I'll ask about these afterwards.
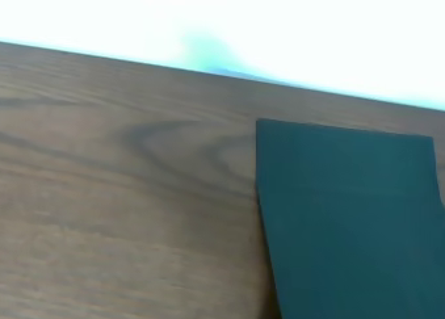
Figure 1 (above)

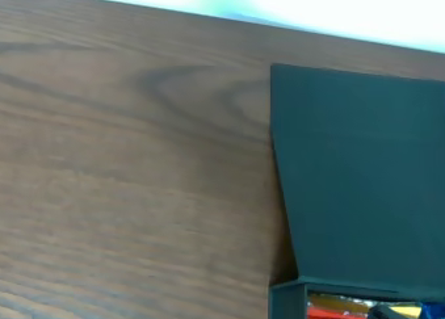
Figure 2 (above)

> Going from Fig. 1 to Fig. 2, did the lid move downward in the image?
no
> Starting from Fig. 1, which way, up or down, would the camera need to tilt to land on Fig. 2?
down
